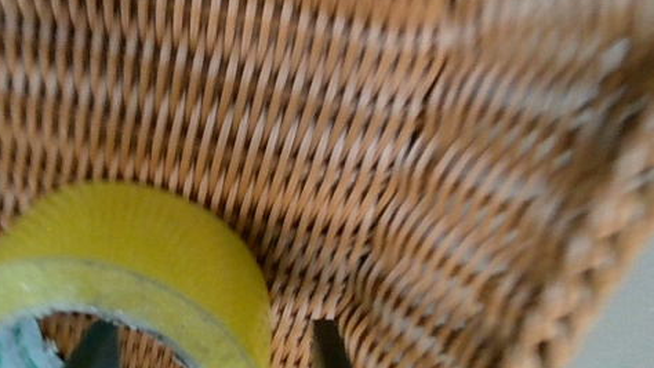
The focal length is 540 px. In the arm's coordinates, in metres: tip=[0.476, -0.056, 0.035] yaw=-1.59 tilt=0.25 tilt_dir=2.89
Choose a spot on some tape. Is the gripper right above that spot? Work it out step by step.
Tape: at (127, 252)
Going straight down, the gripper lands at: (213, 345)
Error right in the image ≈ -0.021 m
Error up in the image ≈ 0.039 m
Image right, in the arm's axes = (cos(yaw), sin(yaw)) = (cos(-1.59), sin(-1.59)) = (-0.019, -1.000)
Image up, in the arm's axes = (-sin(yaw), cos(yaw)) = (1.000, -0.019)
Move = error right · image right + error up · image up = -0.021 · (-0.019, -1.000) + 0.039 · (1.000, -0.019) = (0.039, 0.020) m
Target = tip + move = (0.476, -0.056) + (0.039, 0.020) = (0.515, -0.036) m
Length of the move = √(0.039² + 0.020²) = 0.044 m
Lined up (within 0.02 m)? 0.044 ≥ 0.02, so no
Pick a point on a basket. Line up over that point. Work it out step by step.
Basket: at (391, 42)
Going straight down, the gripper lands at: (213, 345)
Error right in the image ≈ 0.052 m
Error up in the image ≈ 0.088 m
Image right, in the arm's axes = (cos(yaw), sin(yaw)) = (cos(-1.59), sin(-1.59)) = (-0.019, -1.000)
Image up, in the arm's axes = (-sin(yaw), cos(yaw)) = (1.000, -0.019)
Move = error right · image right + error up · image up = 0.052 · (-0.019, -1.000) + 0.088 · (1.000, -0.019) = (0.087, -0.054) m
Target = tip + move = (0.476, -0.056) + (0.087, -0.054) = (0.563, -0.110) m
Length of the move = √(0.087² + (-0.054)²) = 0.102 m
Lined up before moving (within 0.02 m)? 0.102 ≥ 0.02, so no
